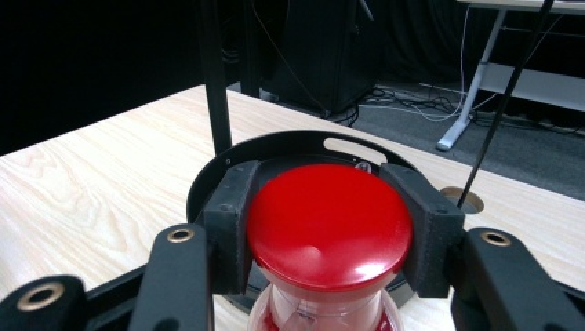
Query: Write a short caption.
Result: A gripper holding a red-topped object over a black tray.
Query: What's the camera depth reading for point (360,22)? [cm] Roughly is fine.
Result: 164 cm or so.
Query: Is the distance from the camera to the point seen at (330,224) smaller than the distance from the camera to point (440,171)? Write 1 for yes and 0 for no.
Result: 1
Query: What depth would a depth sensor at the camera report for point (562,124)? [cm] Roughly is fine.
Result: 178 cm or so.
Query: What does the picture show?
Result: A dark gripper holds a clear object with a shiny red top above a round black tray on a light wooden table, with cables and a desk leg in the background.
